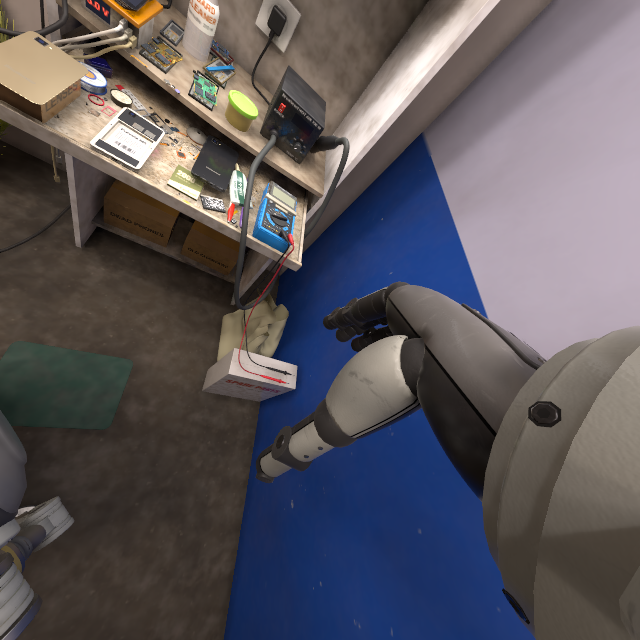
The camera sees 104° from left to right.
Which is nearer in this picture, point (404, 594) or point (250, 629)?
point (404, 594)

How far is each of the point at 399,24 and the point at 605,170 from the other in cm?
59.8

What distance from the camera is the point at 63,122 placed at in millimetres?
414

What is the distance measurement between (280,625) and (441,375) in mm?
920

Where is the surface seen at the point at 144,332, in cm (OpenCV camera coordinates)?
(-66.6, 4.7, 94.6)

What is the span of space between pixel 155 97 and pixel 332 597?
3.774 ft

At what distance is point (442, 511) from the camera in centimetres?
41.7

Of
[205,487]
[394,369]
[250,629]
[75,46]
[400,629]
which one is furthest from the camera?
[205,487]

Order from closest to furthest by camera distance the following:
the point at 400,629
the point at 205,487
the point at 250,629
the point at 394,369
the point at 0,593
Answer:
the point at 394,369 → the point at 0,593 → the point at 400,629 → the point at 250,629 → the point at 205,487

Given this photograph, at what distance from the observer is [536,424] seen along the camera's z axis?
37 mm

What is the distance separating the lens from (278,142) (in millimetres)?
631

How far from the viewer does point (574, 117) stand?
462 millimetres

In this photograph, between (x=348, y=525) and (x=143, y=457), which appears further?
(x=143, y=457)

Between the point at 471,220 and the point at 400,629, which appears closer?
the point at 400,629

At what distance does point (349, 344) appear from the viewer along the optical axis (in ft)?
2.488

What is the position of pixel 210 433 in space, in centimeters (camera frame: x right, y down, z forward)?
(-41.8, 43.4, 95.2)

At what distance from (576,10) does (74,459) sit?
5.423ft

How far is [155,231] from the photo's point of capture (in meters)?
0.971

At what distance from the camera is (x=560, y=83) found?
1.657 feet

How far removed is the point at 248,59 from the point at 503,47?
2.232 ft

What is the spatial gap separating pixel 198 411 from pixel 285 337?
449 millimetres

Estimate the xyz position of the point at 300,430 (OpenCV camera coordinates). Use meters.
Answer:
(-0.008, 0.044, 0.100)

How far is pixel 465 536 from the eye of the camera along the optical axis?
1.254 feet
